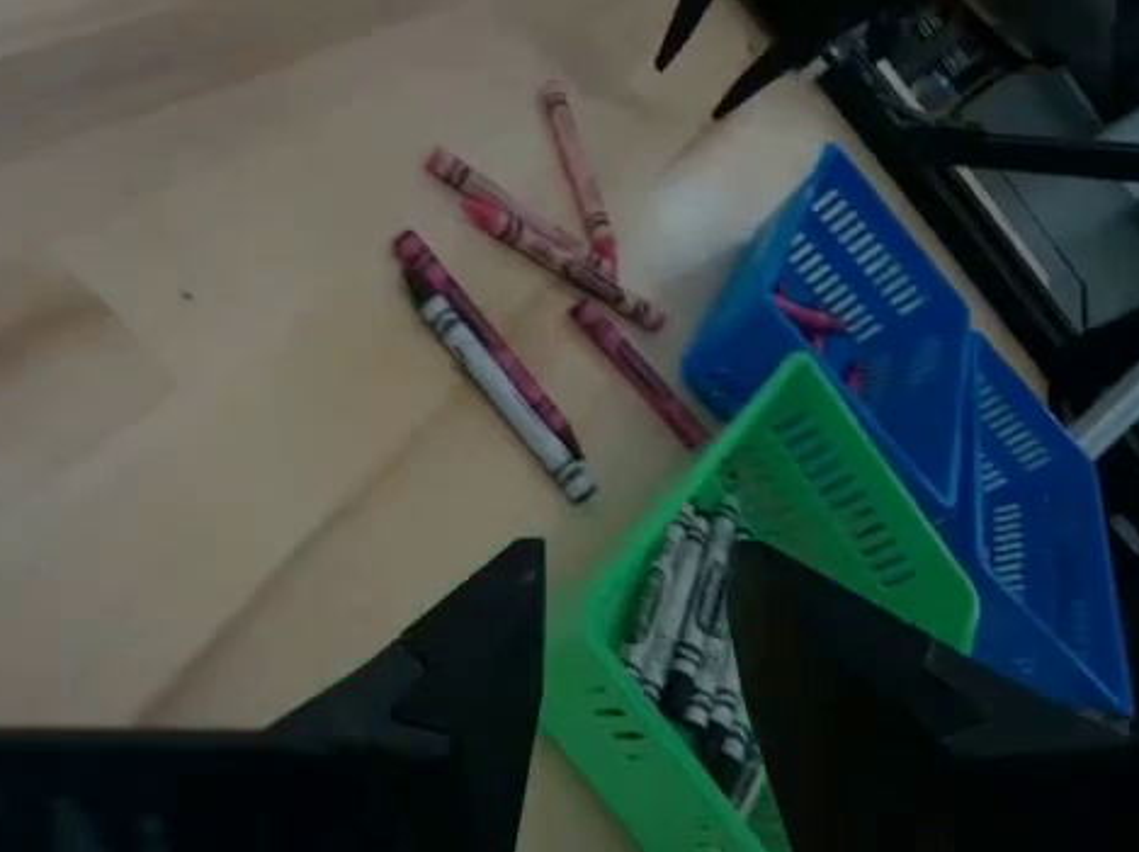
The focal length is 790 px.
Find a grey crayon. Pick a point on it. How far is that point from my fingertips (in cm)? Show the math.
Where the fingertips would meet: at (644, 580), depth ≈ 11.0 cm
Grey crayon: at (562, 467), depth ≈ 25.1 cm
Ahead = object depth − fingertip depth = 25.1 − 11.0 = 14.1 cm
Right of the fingertips ≈ -1.3 cm
Down from the fingertips ≈ -1.1 cm
Distance = √(ahead² + right² + down²) = √(14.1² + (-1.3)² + (-1.1)²) = 14.2 cm
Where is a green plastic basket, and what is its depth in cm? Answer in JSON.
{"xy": [795, 459], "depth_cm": 28.3}
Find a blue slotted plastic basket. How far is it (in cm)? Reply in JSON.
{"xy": [834, 251], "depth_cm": 39.1}
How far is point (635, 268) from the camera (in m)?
0.329
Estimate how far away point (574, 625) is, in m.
0.172
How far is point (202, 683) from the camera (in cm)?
16.9
